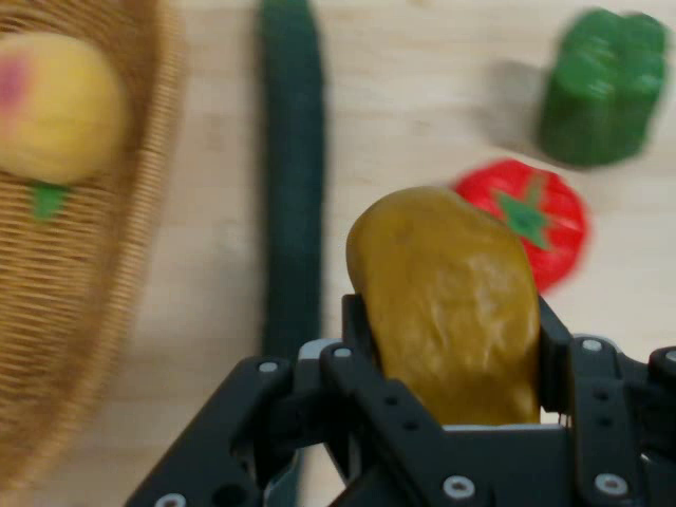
Q: How far is the point at (599, 483) from where the picture was taken? I need it in millimeters. Leave out the unit.
A: 93
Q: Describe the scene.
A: A black gripper holds a lumpy yellowish-brown object, possibly a toy potato, above a pale wooden surface. A long dark green cucumber, a red tomato and a green pepper lie on the surface. At the left is a woven basket with a yellow and pink peach-like fruit in it.
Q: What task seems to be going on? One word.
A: Grasping
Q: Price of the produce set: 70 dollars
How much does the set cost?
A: The set costs 70 dollars.
Q: Depth check: which is nearer the camera, the cucumber located at (290, 190) or the potato located at (449, 302)?
A: potato
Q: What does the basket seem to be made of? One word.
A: Wicker
Q: Is the point at (302, 23) nearer to the camera than the point at (529, 356), or the other way round?
A: point at (529, 356)
